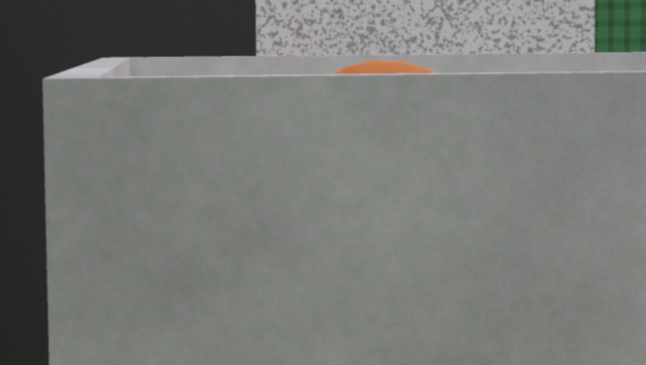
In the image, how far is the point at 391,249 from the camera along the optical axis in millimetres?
310

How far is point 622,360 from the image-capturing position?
12.45 inches

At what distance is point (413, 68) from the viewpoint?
437 mm

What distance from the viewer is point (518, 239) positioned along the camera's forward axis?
31.2 cm

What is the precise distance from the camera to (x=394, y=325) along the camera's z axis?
0.312m

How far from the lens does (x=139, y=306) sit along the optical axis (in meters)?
0.307

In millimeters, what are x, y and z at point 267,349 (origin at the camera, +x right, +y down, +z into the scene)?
(-10, 31, 310)

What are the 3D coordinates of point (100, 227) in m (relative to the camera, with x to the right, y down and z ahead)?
(-0.040, 0.008, 0.305)

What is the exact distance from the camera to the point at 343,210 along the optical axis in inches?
12.16

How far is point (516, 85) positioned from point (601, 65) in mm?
304

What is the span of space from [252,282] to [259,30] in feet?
11.557

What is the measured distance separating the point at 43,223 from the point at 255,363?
71.4cm

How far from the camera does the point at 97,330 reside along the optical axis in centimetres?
30.7

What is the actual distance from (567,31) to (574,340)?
3397 millimetres

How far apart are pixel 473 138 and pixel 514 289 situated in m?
0.029

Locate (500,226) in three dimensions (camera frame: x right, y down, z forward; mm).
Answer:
(33, 8, 312)

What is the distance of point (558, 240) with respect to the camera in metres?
0.313

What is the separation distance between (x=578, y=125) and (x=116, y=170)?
8.5cm
